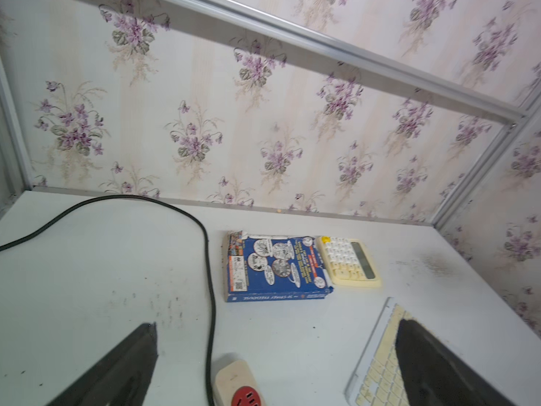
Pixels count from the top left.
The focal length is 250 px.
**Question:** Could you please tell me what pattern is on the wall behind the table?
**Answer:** Purple flowers on faint stripes

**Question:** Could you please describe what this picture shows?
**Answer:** A white tabletop holds a blue box, a yellow calculator, a keyboard partly in view and a power strip with a black cord, with patterned walls behind and the dark tips of a gripper at the bottom edge.

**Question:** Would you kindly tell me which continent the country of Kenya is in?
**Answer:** Kenya is in Africa.

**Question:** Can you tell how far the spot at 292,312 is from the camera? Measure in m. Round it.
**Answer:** 0.44 m

